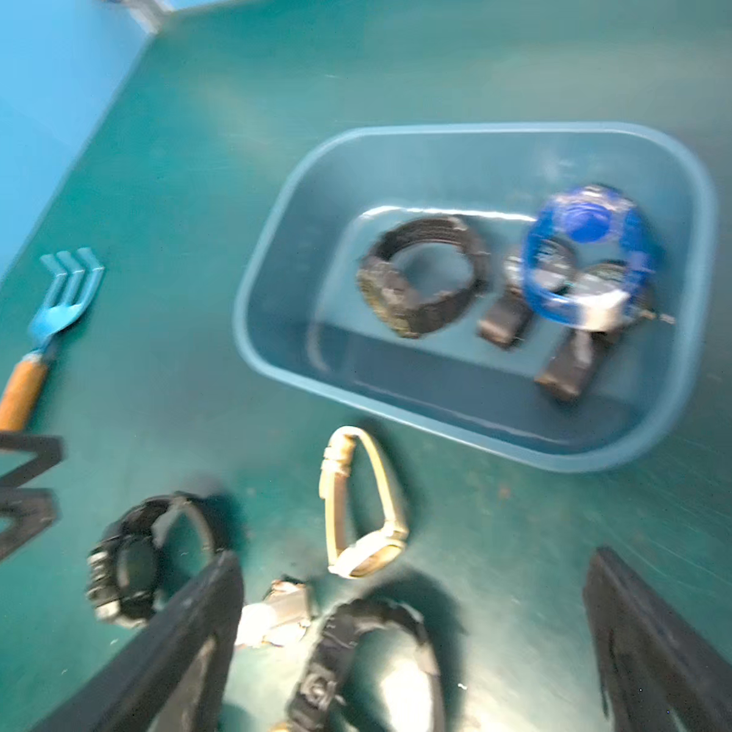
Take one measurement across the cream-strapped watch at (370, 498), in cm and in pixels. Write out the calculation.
Physical span ≈ 4.6 cm
Endpoints: (325, 505), (399, 495)
Span in pixels = sqrt((399 - 325)^2 + (505 - 495)^2) = 75 px
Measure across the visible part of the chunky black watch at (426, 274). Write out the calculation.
Physical span ≈ 7.5 cm
Endpoints: (385, 233), (463, 311)
Span in pixels = sqrt((463 - 385)^2 + (311 - 233)^2) = 110 px
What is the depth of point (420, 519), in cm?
24.4
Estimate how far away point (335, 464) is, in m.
0.257
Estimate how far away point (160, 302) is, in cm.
39.8
